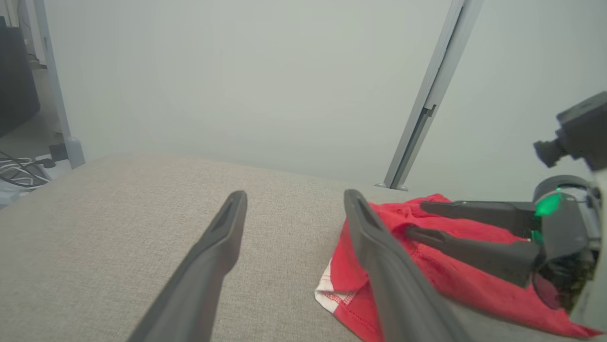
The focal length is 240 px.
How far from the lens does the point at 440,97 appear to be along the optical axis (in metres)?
0.678

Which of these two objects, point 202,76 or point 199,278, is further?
point 202,76

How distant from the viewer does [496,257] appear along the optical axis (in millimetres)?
158

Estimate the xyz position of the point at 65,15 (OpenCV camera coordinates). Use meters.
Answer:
(-0.550, -0.360, 0.534)

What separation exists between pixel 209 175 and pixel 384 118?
505 mm

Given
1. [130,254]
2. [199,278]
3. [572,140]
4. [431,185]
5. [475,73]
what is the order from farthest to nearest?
[431,185] → [475,73] → [130,254] → [572,140] → [199,278]

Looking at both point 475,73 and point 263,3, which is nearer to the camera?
point 263,3

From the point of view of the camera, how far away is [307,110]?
0.667m

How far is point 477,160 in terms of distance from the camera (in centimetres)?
74.5

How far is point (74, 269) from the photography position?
8.08 inches

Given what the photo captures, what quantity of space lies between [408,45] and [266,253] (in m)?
0.617

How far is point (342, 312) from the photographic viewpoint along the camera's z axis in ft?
0.682

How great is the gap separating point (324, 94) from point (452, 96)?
354 mm

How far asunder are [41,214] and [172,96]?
448 mm

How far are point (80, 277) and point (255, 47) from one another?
56.0cm

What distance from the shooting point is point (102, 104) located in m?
0.630

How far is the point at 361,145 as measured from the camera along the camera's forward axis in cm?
71.8

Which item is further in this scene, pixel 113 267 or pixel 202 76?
pixel 202 76

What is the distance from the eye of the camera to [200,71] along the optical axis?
610mm

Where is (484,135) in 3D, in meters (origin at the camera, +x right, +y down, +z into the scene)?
(0.530, -0.105, 0.714)

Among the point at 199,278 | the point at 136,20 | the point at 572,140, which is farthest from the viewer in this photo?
the point at 136,20

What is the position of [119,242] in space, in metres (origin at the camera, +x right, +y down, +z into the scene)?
(-0.187, 0.073, 0.239)

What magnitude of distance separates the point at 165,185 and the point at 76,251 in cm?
13.6
